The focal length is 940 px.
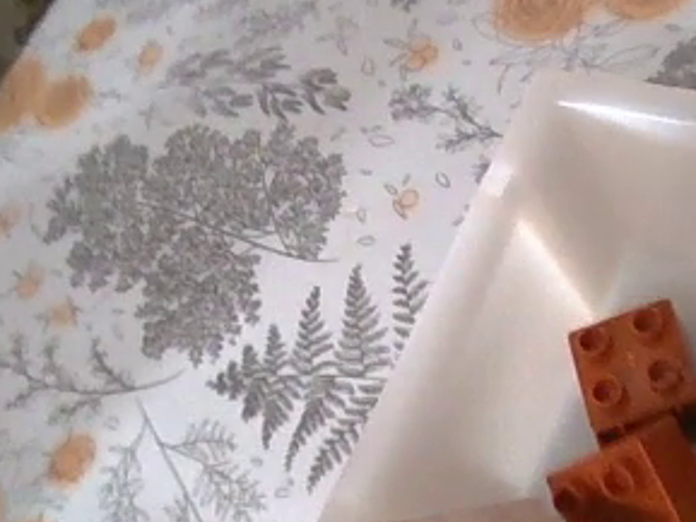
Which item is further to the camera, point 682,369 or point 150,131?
point 150,131

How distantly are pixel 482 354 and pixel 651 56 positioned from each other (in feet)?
0.49

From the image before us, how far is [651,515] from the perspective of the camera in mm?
213

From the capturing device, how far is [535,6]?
1.189 ft

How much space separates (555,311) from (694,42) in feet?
0.41

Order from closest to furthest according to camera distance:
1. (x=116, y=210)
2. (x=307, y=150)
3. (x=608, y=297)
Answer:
(x=608, y=297)
(x=307, y=150)
(x=116, y=210)

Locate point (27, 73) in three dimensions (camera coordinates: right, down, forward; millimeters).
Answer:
(-156, -92, 510)

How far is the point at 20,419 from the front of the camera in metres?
0.40

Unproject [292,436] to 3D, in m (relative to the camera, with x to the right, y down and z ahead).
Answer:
(-0.019, 0.061, 0.328)

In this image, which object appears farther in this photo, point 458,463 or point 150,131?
point 150,131

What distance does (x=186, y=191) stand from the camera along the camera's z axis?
1.351 feet

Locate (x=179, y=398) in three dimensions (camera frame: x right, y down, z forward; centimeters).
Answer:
(-6.2, 5.2, 36.2)

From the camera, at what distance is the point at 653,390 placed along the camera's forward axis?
9.65 inches

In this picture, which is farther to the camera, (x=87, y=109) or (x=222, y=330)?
(x=87, y=109)

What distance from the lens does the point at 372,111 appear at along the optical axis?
380 millimetres

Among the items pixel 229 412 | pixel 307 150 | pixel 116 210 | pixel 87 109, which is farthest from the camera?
pixel 87 109

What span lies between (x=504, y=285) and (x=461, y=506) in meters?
0.06

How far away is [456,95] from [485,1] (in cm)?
4.4

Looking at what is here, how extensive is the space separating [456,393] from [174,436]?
0.520 ft

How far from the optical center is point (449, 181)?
34.5 centimetres

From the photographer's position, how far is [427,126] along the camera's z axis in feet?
1.19

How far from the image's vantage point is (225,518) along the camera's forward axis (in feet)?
1.07

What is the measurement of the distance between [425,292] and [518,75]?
0.297 feet
